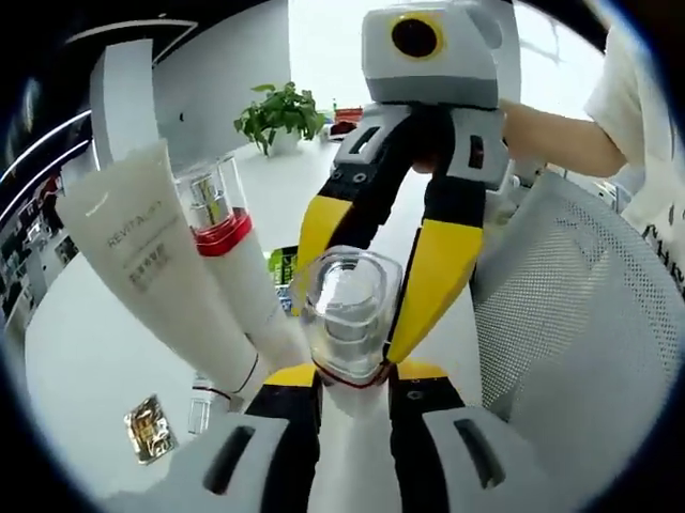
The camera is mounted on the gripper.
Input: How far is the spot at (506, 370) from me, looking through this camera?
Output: ~14.2 centimetres
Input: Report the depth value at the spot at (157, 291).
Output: ~7.0 centimetres
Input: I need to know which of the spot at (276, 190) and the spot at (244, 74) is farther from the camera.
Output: The spot at (244, 74)
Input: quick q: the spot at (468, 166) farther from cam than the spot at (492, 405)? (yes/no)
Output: No
